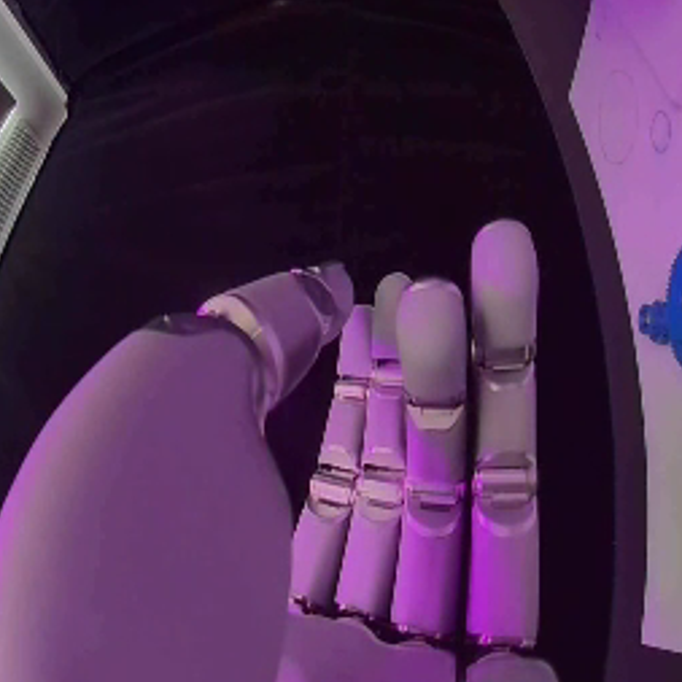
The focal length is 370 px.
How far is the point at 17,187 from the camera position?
105.6 centimetres

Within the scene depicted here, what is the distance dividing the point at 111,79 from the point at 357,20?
104.8 cm

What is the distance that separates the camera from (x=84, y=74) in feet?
4.26

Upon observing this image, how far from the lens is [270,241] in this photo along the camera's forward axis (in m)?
0.75

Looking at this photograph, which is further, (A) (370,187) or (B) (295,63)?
(B) (295,63)

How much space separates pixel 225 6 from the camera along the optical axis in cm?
111.0

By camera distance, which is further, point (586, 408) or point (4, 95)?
point (4, 95)

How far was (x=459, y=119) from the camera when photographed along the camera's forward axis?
2.591 feet

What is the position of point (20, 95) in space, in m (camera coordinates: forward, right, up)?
(1.094, -1.348, 0.957)

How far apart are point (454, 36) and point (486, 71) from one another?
0.506 ft

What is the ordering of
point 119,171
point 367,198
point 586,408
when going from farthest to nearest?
point 119,171
point 367,198
point 586,408

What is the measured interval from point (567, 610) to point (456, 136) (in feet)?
2.46

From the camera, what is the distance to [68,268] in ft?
2.82

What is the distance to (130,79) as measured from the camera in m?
1.18

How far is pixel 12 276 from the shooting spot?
0.92 m

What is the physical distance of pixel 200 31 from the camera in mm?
1174

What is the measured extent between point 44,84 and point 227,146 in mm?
1242

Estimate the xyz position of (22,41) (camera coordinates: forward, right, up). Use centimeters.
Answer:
(109.3, -138.9, 122.3)

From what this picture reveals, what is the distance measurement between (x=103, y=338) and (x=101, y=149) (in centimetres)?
67.7

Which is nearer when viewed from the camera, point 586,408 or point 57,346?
point 586,408

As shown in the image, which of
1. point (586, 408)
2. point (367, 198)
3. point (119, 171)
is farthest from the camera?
point (119, 171)

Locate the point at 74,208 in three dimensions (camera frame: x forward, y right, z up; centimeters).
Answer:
(95.9, -84.2, 37.8)

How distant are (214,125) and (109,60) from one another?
889 mm
